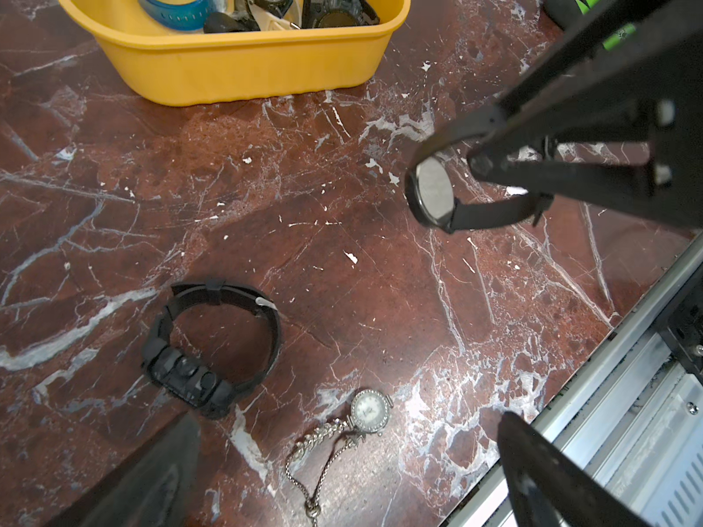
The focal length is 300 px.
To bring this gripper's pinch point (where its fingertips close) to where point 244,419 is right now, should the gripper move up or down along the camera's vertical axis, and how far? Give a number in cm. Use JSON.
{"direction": "down", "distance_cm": 4.5}

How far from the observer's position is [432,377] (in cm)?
22.8

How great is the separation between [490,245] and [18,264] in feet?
1.153

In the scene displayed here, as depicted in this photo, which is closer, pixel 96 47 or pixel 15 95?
pixel 15 95

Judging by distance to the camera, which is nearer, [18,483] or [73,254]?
[18,483]

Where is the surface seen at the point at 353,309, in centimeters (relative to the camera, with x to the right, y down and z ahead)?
(0.2, 3.4, 22.8)

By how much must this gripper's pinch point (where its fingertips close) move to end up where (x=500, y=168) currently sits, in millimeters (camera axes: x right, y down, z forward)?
(64, -88, 32)

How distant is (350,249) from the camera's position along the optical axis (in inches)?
9.51

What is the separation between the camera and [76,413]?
173 mm

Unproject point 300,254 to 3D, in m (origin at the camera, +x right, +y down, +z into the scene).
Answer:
(-0.040, -0.006, 0.230)

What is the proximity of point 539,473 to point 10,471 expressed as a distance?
254 mm

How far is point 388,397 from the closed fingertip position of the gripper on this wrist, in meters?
0.127

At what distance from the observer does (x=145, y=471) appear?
72 millimetres

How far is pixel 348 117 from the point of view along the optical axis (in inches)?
10.90

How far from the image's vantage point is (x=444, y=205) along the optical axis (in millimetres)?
164

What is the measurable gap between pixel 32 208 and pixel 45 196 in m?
0.010

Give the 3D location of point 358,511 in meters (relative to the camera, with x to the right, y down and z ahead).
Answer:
(0.004, 0.151, 0.192)

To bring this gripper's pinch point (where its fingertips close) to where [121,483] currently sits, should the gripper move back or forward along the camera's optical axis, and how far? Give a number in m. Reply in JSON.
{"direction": "back", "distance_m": 0.029}

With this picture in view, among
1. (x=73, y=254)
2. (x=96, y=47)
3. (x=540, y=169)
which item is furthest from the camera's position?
(x=96, y=47)

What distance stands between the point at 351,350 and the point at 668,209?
0.585 ft

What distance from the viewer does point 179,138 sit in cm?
23.3

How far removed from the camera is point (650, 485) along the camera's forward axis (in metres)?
0.240

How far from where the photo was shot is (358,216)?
9.89 inches

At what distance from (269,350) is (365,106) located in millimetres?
225

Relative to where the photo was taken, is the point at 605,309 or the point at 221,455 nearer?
the point at 221,455

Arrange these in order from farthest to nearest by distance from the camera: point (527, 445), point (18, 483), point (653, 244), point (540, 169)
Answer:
point (653, 244), point (18, 483), point (540, 169), point (527, 445)

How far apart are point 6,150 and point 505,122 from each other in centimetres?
31.5
